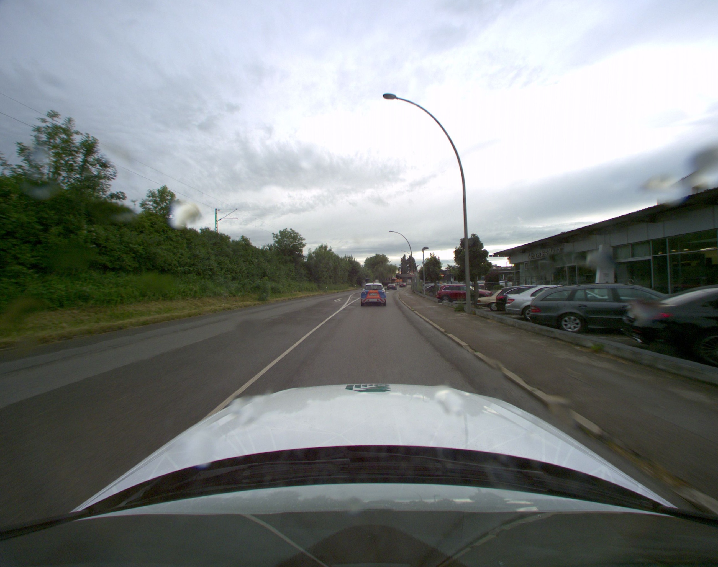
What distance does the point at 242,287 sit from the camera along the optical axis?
2179 cm

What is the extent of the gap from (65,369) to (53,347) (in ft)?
9.27

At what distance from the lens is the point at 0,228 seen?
867cm

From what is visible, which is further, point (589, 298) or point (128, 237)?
point (128, 237)

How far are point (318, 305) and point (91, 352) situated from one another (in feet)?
41.1

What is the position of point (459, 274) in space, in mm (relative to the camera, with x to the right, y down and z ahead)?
(6632, -482, 18698)

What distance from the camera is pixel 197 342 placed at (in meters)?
6.82

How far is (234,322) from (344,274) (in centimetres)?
5522

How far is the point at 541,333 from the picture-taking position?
6.96 meters

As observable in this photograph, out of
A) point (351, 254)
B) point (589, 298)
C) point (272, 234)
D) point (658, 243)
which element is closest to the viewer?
point (589, 298)

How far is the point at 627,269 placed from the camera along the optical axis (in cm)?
1866

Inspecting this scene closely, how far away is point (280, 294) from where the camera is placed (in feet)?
90.7

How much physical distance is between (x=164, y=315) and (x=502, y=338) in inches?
495

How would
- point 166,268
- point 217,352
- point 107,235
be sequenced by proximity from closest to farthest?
point 217,352 → point 107,235 → point 166,268

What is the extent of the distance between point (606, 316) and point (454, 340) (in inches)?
183

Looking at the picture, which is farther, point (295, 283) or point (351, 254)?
point (351, 254)

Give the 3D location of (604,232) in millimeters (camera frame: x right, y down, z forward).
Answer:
(17303, -3538, 19335)

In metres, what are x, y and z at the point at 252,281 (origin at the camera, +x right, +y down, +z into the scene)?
(-10.02, -0.03, 24.11)

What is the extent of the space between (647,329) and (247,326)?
10.5 meters

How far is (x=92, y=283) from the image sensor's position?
10670 mm

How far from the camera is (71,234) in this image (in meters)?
11.2

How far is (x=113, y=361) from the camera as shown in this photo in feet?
16.9

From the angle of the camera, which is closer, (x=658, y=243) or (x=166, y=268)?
(x=166, y=268)
